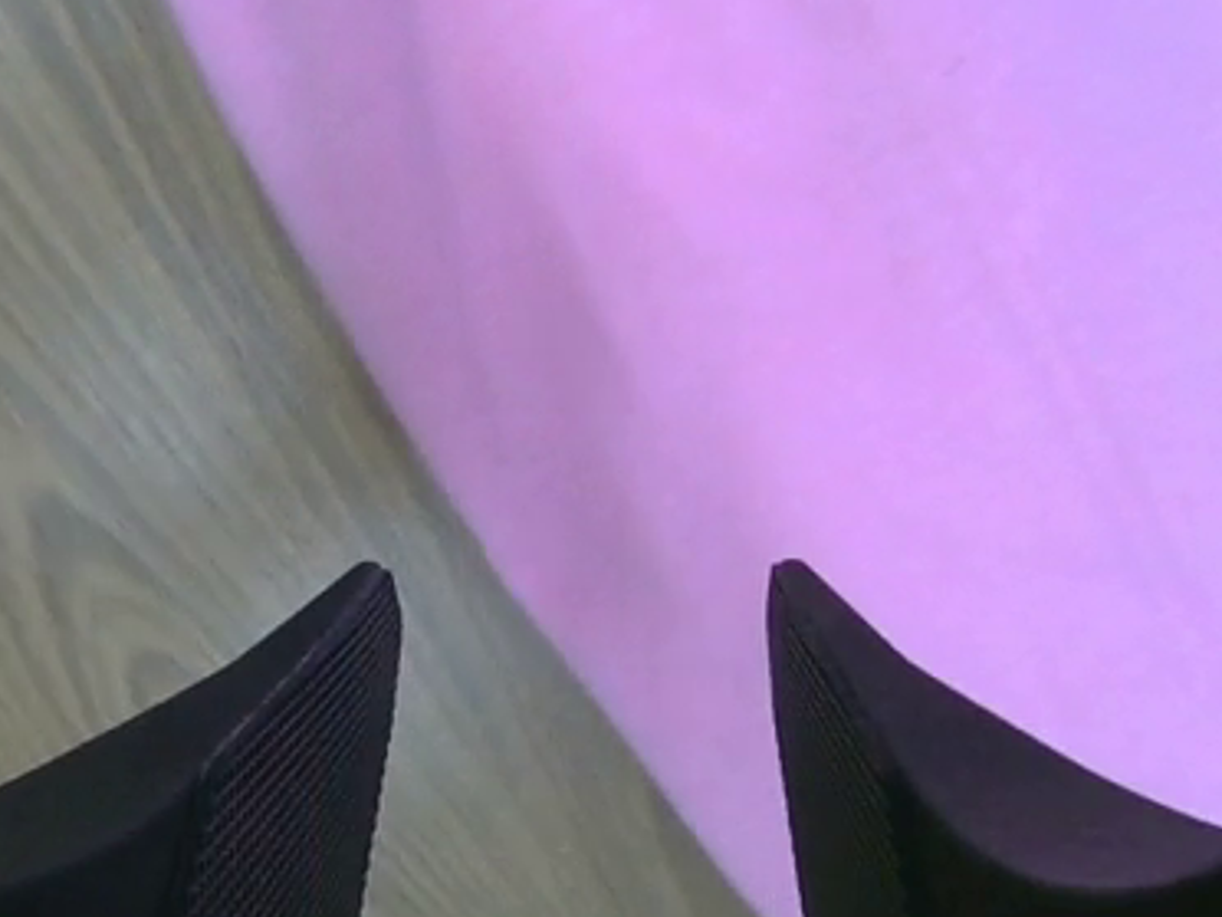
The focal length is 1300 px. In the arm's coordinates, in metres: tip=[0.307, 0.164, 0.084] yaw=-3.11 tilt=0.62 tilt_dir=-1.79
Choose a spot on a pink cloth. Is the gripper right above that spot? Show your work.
Pink cloth: at (914, 110)
Where the gripper would land: (526, 444)
Offset right in the picture ~ 0.061 m
Offset up in the picture ~ 0.051 m
Picture right, in the arm's axes = (cos(yaw), sin(yaw)) = (cos(-3.11), sin(-3.11)) = (-1.000, -0.032)
Picture up, in the arm's axes = (-sin(yaw), cos(yaw)) = (0.032, -1.000)
Move = offset right * picture right + offset up * picture up = 0.061 * (-1.000, -0.032) + 0.051 * (0.032, -1.000) = (-0.059, -0.053) m
New position = tip + move = (0.307, 0.164) + (-0.059, -0.053) = (0.248, 0.111) m
Distance to move = sqrt((-0.059)**2 + (-0.053)**2) = 0.079 m
Lined up (within 0.02 m)? 0.079 >= 0.02, so no
